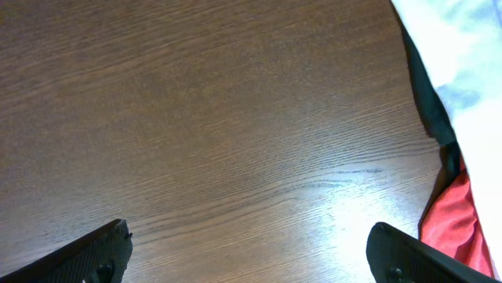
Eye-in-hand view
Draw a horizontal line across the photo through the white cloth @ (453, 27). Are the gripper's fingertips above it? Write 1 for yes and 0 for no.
0.

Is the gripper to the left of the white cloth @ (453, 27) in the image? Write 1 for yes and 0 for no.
1

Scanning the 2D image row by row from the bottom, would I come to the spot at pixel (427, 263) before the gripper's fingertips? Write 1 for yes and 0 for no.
1.

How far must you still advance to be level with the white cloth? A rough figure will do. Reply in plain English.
That'd be 18 centimeters.

